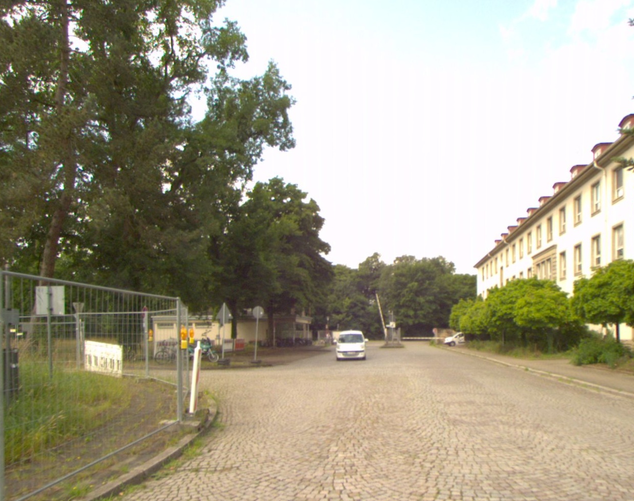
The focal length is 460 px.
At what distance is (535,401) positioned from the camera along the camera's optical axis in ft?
33.8

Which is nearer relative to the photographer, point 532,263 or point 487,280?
point 532,263

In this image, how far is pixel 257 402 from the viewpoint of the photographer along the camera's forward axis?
1068 cm

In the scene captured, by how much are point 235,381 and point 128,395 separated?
211 inches

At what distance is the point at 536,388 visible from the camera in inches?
516

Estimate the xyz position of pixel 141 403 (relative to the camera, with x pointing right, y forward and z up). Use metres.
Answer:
(-3.77, 9.94, -3.36)

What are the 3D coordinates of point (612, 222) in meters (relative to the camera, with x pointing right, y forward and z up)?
(17.68, 26.93, 1.60)

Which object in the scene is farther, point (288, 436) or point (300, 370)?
point (300, 370)

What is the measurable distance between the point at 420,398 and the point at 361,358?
54.5 feet

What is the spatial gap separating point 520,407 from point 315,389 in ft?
18.8

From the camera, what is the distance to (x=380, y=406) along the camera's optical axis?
9.91 m

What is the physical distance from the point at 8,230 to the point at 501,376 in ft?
69.4

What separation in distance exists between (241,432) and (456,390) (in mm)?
7182

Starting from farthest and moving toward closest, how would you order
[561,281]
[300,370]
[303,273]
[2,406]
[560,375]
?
[303,273], [561,281], [300,370], [560,375], [2,406]

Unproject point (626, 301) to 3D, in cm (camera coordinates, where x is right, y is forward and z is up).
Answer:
(1000, 1408, -161)

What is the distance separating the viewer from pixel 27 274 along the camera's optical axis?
104 feet

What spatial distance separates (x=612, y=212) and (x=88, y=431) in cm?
2953

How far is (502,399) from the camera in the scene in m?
10.7

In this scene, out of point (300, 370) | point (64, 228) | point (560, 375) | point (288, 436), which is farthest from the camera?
point (64, 228)

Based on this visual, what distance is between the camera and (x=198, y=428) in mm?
6992

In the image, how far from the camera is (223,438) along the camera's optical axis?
721 cm

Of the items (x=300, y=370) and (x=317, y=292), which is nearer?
(x=300, y=370)

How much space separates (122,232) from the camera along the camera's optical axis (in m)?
29.1
